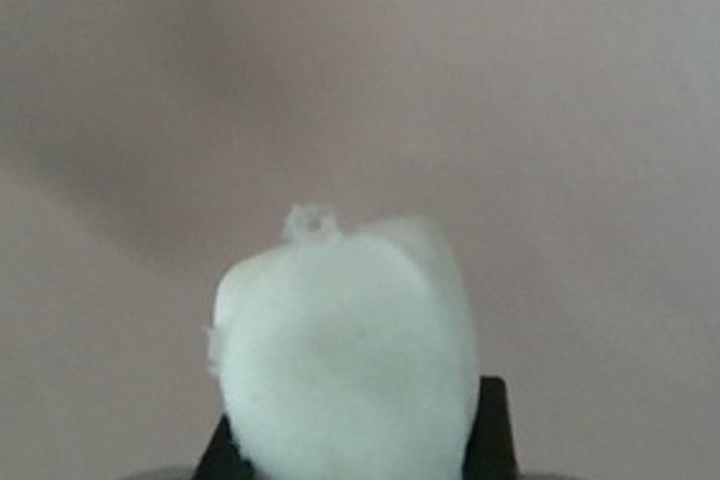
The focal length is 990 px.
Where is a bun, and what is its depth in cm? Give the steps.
Pixel: (345, 432)
Edge pixels: (241, 451), (465, 451)
Size in the image = 465 - 241 = 224 px
Actual size: about 3.1 cm
Depth = focal length * actual size / size in the image = 990 * 3.1 / 224 = 13.7 cm
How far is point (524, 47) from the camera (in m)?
0.217
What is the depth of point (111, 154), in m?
0.218
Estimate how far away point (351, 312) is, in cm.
13.9
